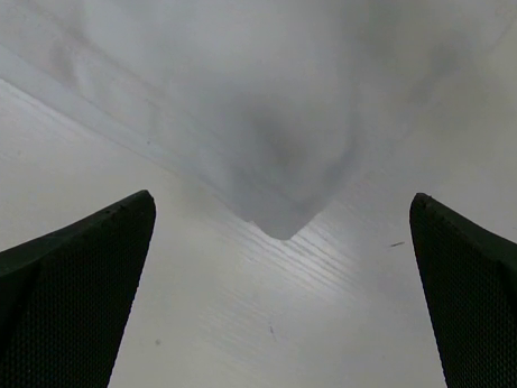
| the clothing at pixel (283, 221) distance (gripper tips) | 9.9 cm |
